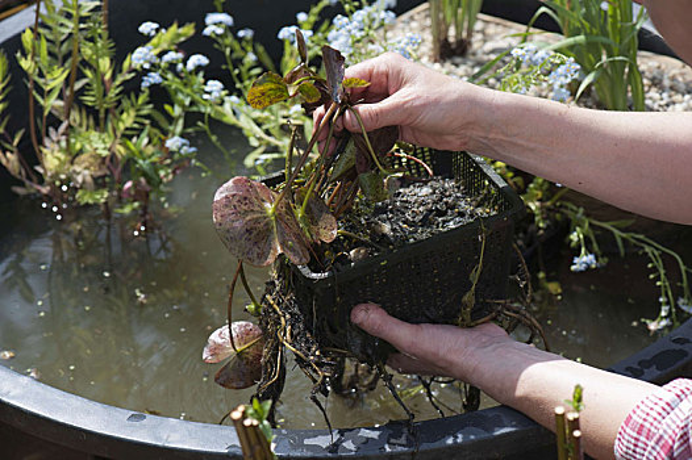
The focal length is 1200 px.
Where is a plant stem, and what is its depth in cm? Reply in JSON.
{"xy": [305, 153], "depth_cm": 105.4}
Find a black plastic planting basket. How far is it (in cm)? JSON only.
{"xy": [420, 264], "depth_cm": 111.7}
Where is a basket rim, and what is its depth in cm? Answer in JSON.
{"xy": [450, 233], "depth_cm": 109.9}
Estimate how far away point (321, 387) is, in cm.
106.3
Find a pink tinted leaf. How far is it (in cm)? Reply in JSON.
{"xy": [257, 224], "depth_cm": 103.4}
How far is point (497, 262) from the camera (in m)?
1.162
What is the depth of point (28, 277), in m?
1.534
